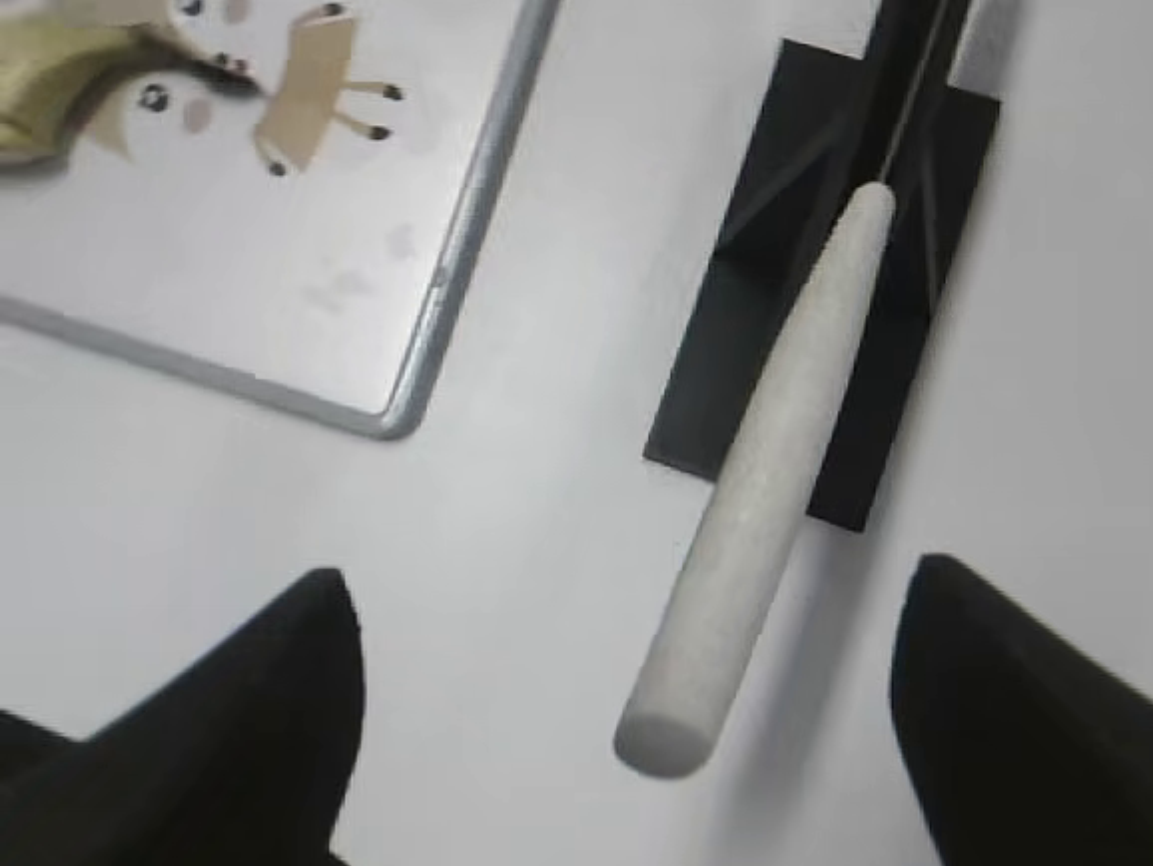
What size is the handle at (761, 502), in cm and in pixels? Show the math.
Physical size ~ 13.0 cm
Endpoints: (652, 773), (889, 189)
Size in the image = sqrt((889 - 652)**2 + (773 - 189)**2) = 630 px
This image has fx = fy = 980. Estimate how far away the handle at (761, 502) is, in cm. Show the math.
Distance = focal length * physical size / size in the image = 980 * 13.0 / 630 = 20.2 cm
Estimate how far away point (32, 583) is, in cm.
35.2
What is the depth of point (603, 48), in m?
0.36
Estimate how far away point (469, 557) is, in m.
0.34
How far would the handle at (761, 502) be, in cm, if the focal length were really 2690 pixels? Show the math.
Distance = focal length * physical size / size in the image = 2690 * 13.0 / 630 = 55.5 cm
